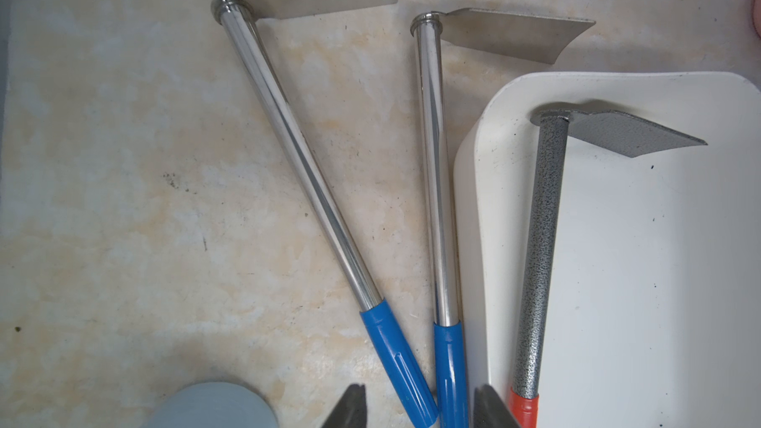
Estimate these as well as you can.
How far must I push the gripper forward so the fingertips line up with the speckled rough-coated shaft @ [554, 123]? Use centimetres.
Looks like 16.8 centimetres.
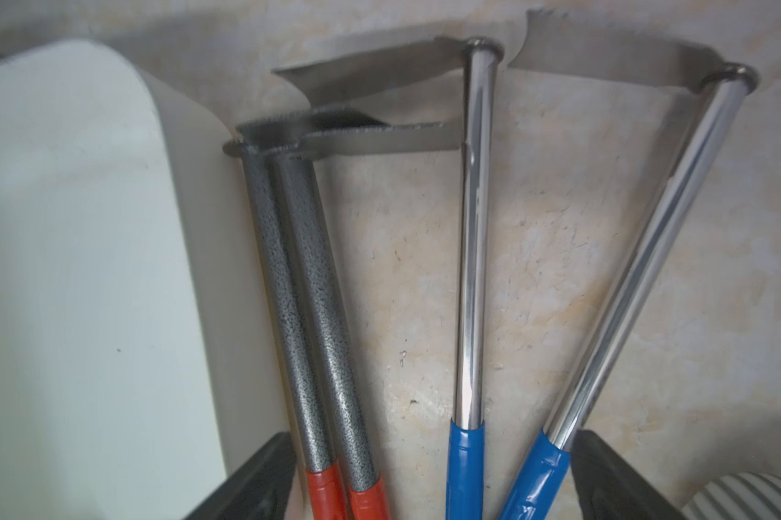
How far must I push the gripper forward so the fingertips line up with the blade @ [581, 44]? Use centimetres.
Looks like 15.8 centimetres.
